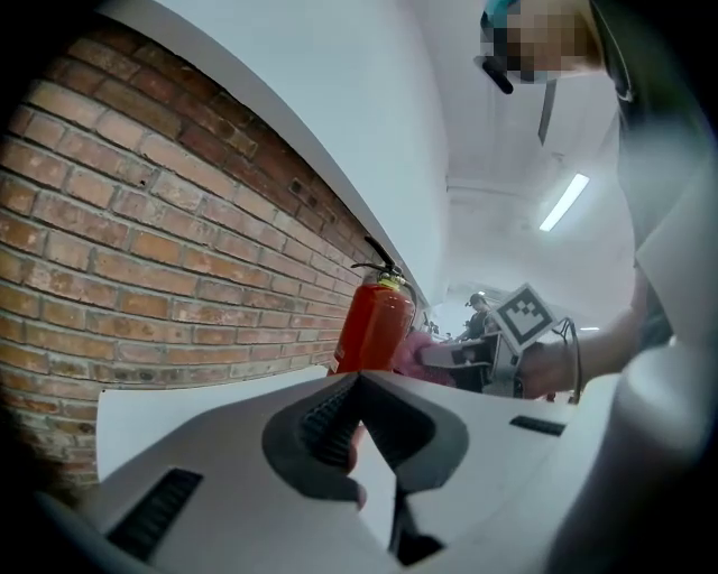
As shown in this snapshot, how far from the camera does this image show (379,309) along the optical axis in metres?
0.313

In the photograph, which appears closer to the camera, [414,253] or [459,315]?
[414,253]

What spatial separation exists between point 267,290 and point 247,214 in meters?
0.223

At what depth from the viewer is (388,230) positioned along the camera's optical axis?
2.400 ft

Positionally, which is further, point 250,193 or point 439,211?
point 439,211

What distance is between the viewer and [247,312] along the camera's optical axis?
0.428 meters

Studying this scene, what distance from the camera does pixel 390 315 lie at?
314 millimetres

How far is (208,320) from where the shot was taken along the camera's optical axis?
335 mm

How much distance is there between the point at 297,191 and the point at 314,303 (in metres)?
0.412

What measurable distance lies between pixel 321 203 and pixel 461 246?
3.499 metres

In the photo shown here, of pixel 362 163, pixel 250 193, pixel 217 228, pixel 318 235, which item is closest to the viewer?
pixel 217 228

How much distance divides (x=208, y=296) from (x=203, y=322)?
0.067 metres

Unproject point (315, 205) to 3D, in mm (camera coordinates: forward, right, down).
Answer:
(537, -150, -282)

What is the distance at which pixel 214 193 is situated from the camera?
28.0 centimetres

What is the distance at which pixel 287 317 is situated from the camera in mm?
560

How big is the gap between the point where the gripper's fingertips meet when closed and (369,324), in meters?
0.204

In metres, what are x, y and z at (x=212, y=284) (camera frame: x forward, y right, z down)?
(0.331, -0.352, -0.009)

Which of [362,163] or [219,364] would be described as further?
[362,163]

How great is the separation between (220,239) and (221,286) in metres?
0.115

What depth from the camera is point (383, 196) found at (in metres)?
0.615

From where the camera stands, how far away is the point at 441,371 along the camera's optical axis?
8.79 inches

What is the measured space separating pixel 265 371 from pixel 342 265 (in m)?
0.532

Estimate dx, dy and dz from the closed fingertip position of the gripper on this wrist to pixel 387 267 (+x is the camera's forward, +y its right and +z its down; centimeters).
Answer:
(24.1, 5.1, -9.7)

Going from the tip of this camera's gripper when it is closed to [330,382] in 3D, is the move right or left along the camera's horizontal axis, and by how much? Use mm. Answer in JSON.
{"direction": "left", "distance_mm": 26}

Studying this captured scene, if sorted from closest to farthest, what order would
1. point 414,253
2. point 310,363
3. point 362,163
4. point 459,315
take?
point 362,163 → point 310,363 → point 414,253 → point 459,315

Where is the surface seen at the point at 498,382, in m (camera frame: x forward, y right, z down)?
(0.162, 0.175, 0.120)

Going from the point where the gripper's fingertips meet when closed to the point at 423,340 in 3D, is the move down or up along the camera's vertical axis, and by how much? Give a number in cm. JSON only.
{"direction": "down", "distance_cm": 2.9}
